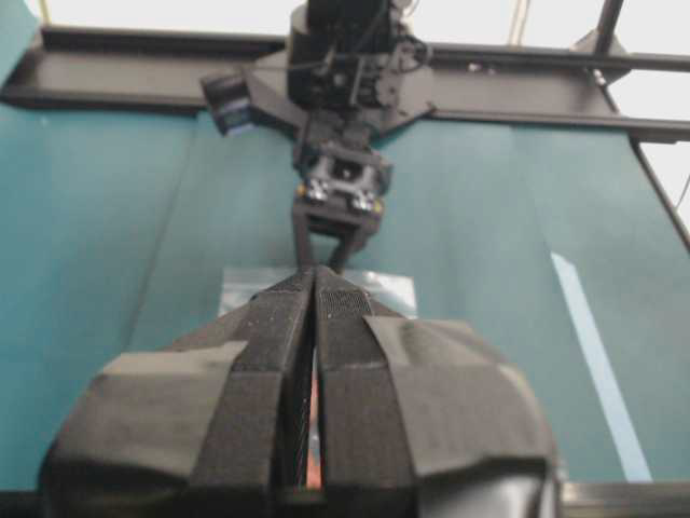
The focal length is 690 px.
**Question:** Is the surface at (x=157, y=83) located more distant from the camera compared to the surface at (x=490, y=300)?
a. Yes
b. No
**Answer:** a.

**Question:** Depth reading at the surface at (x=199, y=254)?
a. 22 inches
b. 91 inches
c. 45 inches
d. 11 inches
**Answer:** a.

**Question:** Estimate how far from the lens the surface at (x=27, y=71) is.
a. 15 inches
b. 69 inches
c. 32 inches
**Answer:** c.

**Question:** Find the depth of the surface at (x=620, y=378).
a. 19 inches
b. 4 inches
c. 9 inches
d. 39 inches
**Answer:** a.

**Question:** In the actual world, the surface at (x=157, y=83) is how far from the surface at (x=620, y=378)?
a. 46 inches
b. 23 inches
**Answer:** b.

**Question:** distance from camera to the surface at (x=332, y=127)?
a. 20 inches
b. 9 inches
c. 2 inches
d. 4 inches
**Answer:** a.

